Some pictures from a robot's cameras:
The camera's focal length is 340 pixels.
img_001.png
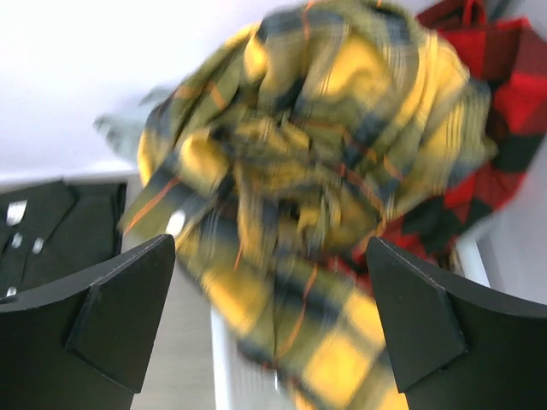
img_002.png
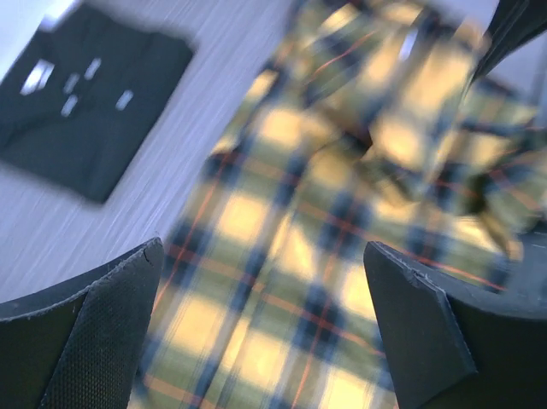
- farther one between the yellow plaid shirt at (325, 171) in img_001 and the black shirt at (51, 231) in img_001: The black shirt.
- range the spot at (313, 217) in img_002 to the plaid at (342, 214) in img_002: 3.5 centimetres.
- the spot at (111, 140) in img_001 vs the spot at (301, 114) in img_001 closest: The spot at (301, 114) in img_001.
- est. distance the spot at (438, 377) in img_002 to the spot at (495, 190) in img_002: 39.8 centimetres.
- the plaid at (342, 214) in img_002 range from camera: 42.3 centimetres.
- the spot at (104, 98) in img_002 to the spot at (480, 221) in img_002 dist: 51.3 centimetres.
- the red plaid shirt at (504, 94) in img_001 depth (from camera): 23.6 centimetres.
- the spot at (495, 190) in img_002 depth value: 40.6 centimetres.
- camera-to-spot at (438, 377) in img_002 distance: 8.6 centimetres.
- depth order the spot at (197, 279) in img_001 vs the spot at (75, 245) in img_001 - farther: The spot at (75, 245) in img_001.
